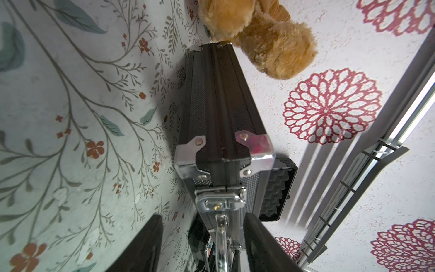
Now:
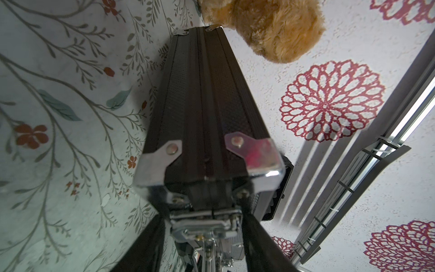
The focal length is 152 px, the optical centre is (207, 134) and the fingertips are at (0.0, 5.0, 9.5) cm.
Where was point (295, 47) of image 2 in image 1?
[293, 67]
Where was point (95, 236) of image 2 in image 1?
[129, 228]
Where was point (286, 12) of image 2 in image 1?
[284, 40]
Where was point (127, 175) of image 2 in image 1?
[152, 177]
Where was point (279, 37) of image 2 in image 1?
[279, 59]
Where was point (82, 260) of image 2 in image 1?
[121, 247]
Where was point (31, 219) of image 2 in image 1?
[92, 211]
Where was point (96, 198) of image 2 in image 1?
[131, 196]
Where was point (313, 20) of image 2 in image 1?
[307, 46]
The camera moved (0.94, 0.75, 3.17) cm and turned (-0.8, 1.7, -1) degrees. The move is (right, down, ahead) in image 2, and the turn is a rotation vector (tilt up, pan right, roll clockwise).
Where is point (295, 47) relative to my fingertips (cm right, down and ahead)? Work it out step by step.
Match in image 1: (293, 67)
Lens distortion: small
Without the rotation = (293, 67) rotated by (0.8, -1.7, 1) degrees = (289, 67)
Parallax in y = 67 - 47 = 20 px
Pixels from centre = 67 - 134 = -67 px
Depth = (focal length * move down - pixels from centre * move ahead) / parallax = (152 * 0.75 - (-67) * 3.17) / 20 = (114 - (-212.39)) / 20 = 326.39 / 20 = 16.3 cm
Right of the camera: about 9.6 cm
Down from the camera: about -8.8 cm
From the fingertips = (right, down, depth) - fingertips = (9.6, -8.8, 16.3) - (0.0, 5.0, 9.5) = (9.6, -13.8, 6.8) cm
Would closing now pinch that exact spot? no
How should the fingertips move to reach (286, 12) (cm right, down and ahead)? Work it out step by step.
Match in image 1: (284, 40)
Lens distortion: small
Without the rotation = (284, 40) rotated by (0.8, -1.7, 1) degrees = (281, 40)
Parallax in y = 40 - 12 = 28 px
Pixels from centre = 40 - 134 = -94 px
Depth = (focal length * move down - pixels from centre * move ahead) / parallax = (152 * 0.75 - (-94) * 3.17) / 28 = (114 - (-297.98)) / 28 = 411.98 / 28 = 14.7 cm
Right of the camera: about 7.7 cm
Down from the camera: about -11.1 cm
From the fingertips = (right, down, depth) - fingertips = (7.7, -11.1, 14.7) - (0.0, 5.0, 9.5) = (7.7, -16.1, 5.2) cm
Would closing now pinch that exact spot? no
